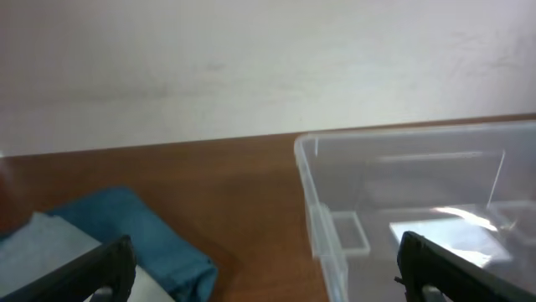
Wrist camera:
<question>Where, left or right, would the blue cloth at pixel (110, 214) be in a left-right mirrored copy of the picture?</question>
<answer>Right.</answer>
<question>Suppose the picture is shown in a mirror. Does the container at pixel (438, 181) then appear on the right?</question>
<answer>No.</answer>
